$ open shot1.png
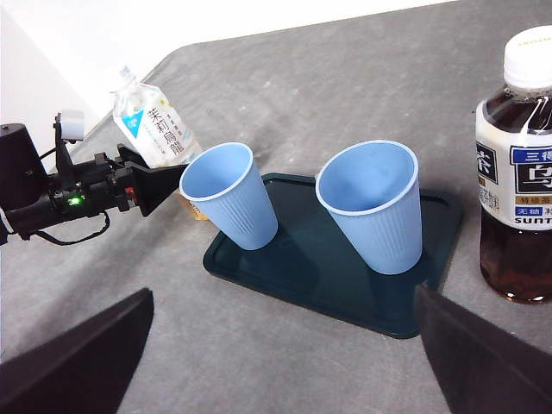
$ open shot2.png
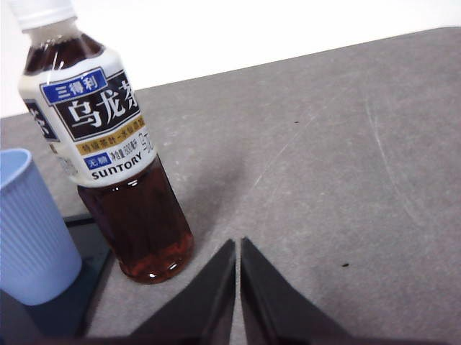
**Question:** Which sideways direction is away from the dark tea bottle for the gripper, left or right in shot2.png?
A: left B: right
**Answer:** B

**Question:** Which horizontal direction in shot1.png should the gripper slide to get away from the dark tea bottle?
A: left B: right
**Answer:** A

